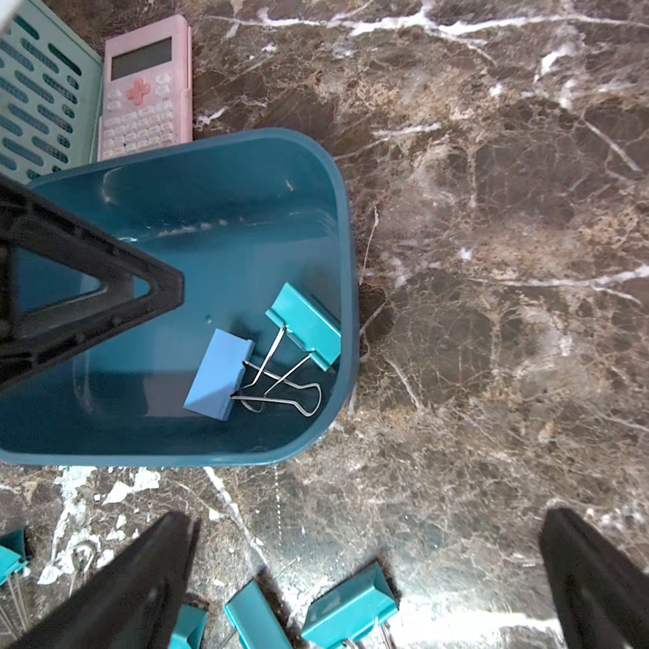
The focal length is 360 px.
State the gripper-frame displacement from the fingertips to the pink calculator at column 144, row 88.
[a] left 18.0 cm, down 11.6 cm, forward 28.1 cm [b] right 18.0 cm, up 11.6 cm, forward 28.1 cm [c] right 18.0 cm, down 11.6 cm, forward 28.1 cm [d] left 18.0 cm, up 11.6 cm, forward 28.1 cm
[d] left 18.0 cm, up 11.6 cm, forward 28.1 cm
